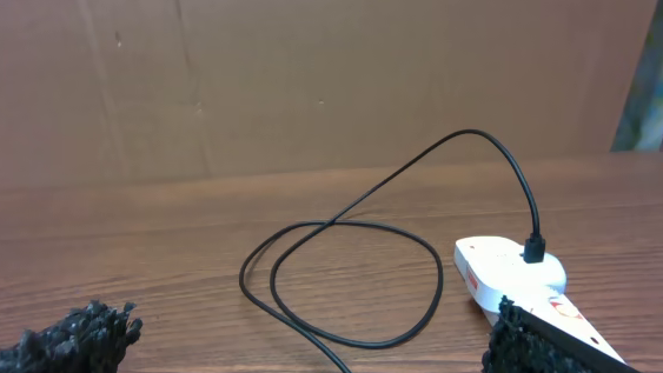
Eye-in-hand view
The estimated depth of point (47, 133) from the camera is 0.594m.
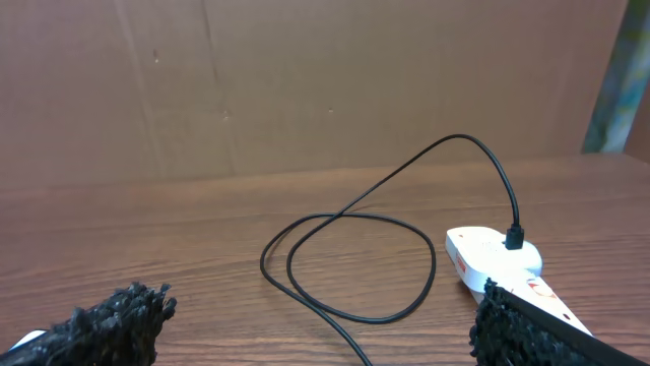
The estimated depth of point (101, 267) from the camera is 0.412m.
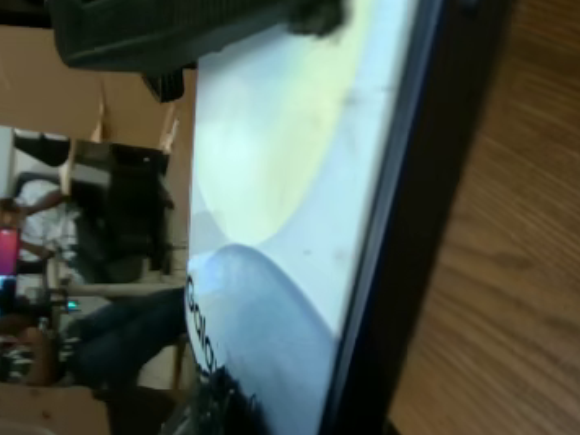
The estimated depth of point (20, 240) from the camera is 2.693m.
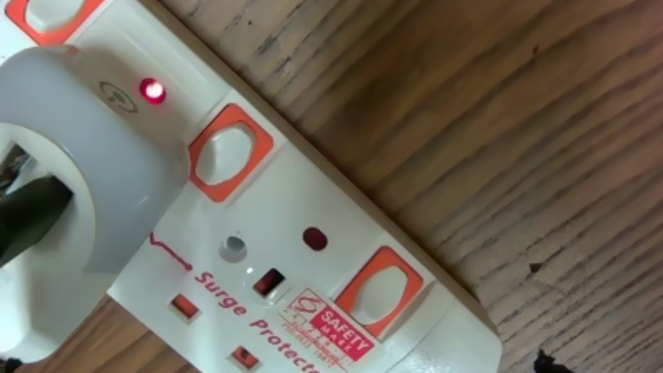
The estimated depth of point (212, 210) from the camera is 0.133m.
